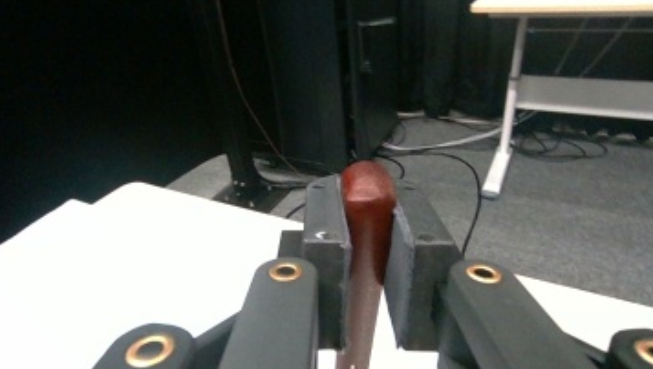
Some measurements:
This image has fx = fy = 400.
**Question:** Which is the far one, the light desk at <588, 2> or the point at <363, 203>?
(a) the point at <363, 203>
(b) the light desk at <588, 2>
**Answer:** b

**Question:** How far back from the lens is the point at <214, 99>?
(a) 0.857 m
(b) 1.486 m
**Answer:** b

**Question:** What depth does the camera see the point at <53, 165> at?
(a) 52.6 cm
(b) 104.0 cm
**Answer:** b

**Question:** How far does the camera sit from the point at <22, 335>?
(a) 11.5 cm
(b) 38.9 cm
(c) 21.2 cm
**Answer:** b

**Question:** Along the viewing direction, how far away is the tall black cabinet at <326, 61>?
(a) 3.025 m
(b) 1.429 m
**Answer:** b

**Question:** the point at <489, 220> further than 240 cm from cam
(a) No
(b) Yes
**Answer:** a

